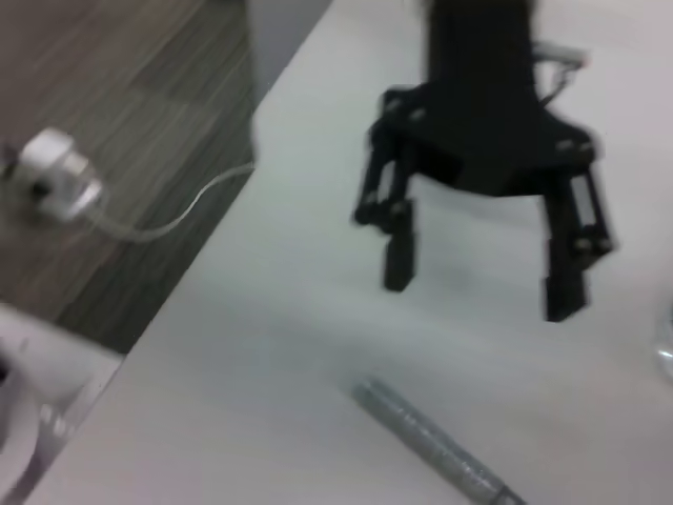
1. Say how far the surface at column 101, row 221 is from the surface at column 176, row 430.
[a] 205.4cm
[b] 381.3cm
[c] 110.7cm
[c]
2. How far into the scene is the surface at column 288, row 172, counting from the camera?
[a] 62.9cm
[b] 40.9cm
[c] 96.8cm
[b]
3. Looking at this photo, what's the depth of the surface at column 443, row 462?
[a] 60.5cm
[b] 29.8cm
[b]
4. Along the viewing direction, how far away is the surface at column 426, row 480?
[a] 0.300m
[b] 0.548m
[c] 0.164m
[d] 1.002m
[a]
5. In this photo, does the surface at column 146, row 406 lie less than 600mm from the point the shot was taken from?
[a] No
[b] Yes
[b]
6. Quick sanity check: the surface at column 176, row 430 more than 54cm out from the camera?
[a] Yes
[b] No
[b]
